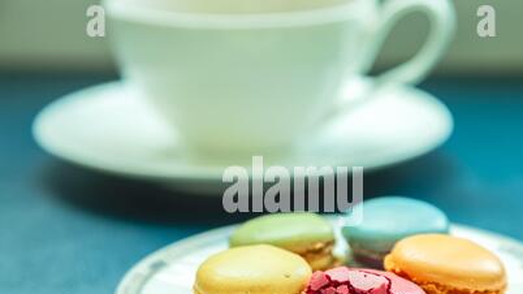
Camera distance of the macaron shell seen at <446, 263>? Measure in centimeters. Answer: 60.8 cm
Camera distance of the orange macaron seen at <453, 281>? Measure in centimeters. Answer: 60.5 cm
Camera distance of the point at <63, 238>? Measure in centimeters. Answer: 73.9 cm
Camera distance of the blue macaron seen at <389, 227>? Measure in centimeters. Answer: 65.9 cm
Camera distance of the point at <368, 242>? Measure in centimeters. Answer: 65.8 cm
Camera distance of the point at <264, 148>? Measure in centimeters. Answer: 80.5 cm
